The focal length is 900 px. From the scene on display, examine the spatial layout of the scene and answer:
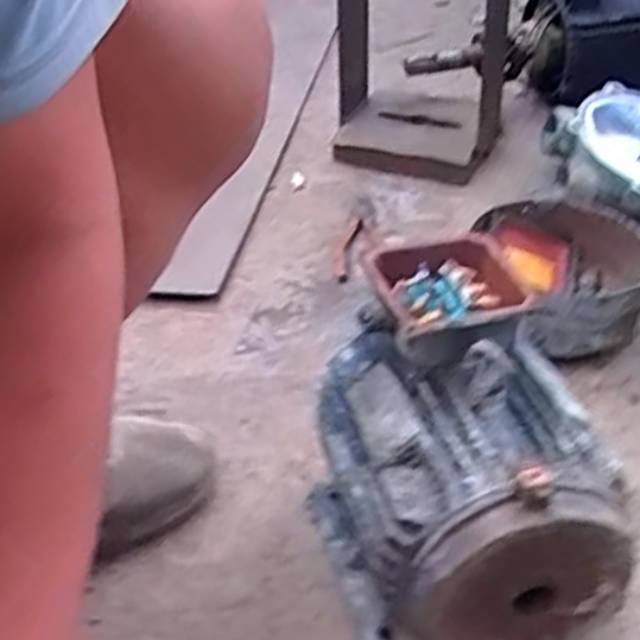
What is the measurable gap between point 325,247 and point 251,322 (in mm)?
167

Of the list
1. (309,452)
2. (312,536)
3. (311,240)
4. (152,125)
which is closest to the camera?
(152,125)

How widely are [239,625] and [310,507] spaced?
0.423 ft

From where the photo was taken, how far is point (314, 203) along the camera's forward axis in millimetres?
1289

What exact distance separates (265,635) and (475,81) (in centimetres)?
99.7

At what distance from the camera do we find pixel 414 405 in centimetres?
65.1

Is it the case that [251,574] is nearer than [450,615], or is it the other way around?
[450,615]

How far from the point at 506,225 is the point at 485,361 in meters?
0.463

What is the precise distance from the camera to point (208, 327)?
104.6 cm

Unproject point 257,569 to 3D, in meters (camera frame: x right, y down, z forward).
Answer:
(-0.053, 0.207, 0.766)

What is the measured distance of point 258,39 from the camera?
44.7 cm

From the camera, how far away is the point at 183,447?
0.801 m

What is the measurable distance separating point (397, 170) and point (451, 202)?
0.099 metres

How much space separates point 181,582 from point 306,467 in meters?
0.165

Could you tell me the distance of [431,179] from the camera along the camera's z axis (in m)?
1.329

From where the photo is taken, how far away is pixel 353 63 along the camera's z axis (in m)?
1.413

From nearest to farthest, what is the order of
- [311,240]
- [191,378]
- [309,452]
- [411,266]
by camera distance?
[411,266], [309,452], [191,378], [311,240]

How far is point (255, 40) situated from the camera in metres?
0.447

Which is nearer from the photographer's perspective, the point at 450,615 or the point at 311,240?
the point at 450,615

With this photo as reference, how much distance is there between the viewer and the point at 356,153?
1365 millimetres

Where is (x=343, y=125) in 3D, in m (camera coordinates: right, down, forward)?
(0.037, -0.302, 1.386)

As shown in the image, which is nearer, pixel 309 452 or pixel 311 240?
pixel 309 452

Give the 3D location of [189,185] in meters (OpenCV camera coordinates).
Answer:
(-0.067, -0.069, 0.460)
